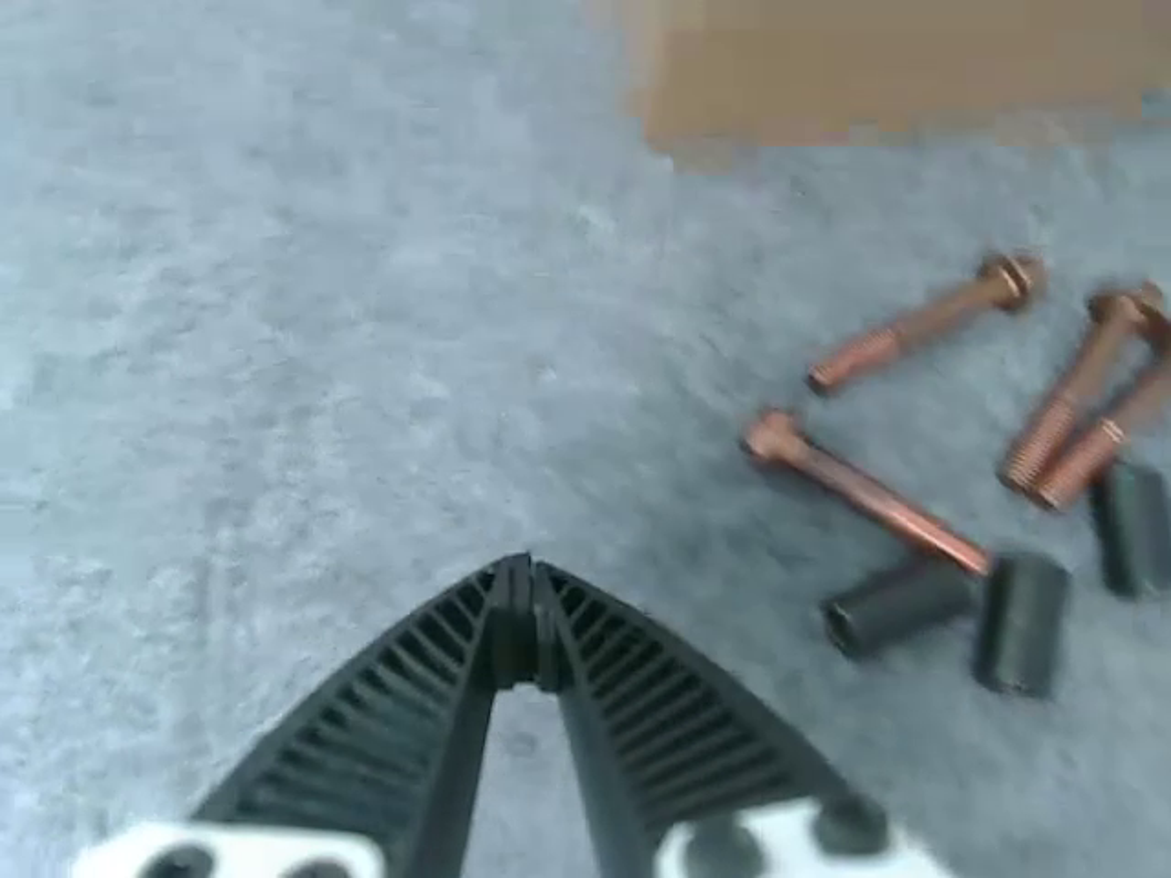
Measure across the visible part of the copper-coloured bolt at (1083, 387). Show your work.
Physical size ~ 6.7 cm
Edges: (1031, 486), (1138, 288)
Apparent size = sqrt((1138 - 1031)**2 + (486 - 288)**2) = 225 px
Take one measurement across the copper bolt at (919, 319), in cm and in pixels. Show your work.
Physical size ~ 7.2 cm
Edges: (813, 367), (1041, 266)
Apparent size = sqrt((1041 - 813)**2 + (367 - 266)**2) = 249 px
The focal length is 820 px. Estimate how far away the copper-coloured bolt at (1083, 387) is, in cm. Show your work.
Depth = focal length * physical size / apparent size = 820 * 6.7 / 225 = 24.4 cm
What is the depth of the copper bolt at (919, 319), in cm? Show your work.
Depth = focal length * physical size / apparent size = 820 * 7.2 / 249 = 23.7 cm
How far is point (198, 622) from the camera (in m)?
0.224
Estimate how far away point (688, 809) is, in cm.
8.0
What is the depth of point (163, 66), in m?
0.280
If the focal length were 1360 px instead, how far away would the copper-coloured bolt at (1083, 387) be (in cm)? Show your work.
Depth = focal length * physical size / apparent size = 1360 * 6.7 / 225 = 40.5 cm
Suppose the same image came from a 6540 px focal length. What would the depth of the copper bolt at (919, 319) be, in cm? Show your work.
Depth = focal length * physical size / apparent size = 6540 * 7.2 / 249 = 189.1 cm
